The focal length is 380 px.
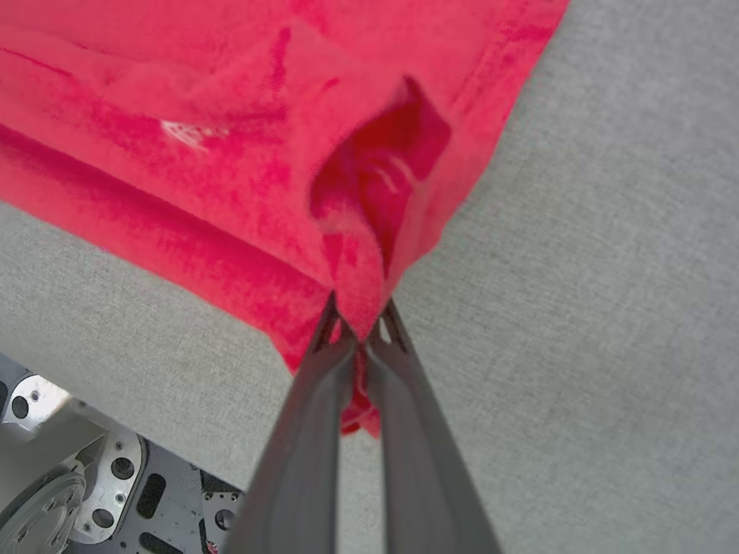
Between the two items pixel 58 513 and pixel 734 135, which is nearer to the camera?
pixel 734 135

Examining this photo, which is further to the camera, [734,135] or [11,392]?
[11,392]

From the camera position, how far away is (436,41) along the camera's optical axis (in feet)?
0.463

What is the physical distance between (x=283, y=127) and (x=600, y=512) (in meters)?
0.215

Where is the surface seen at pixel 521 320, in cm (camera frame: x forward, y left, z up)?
(15.3, -6.1, -1.7)

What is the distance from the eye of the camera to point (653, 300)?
0.150m

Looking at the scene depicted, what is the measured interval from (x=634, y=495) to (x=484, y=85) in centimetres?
18.5

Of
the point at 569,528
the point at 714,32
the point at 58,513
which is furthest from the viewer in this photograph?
the point at 58,513

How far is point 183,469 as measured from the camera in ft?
1.359

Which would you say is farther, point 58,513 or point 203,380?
point 58,513

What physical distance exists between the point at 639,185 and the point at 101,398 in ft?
0.883

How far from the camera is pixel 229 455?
0.182 m

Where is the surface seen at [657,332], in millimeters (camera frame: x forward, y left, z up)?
(152, -115, -22)

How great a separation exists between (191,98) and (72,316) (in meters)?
0.120

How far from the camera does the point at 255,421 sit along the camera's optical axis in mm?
174

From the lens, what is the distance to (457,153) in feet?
0.463

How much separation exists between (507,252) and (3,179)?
0.227m

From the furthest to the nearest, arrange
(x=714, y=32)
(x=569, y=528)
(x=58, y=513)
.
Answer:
(x=58, y=513)
(x=569, y=528)
(x=714, y=32)

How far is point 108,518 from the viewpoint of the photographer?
1.411ft

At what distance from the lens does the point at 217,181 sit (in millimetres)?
150

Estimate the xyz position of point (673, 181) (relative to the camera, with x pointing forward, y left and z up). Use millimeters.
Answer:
(145, -117, 37)

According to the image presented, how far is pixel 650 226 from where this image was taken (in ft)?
0.482

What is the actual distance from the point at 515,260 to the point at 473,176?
0.121 ft
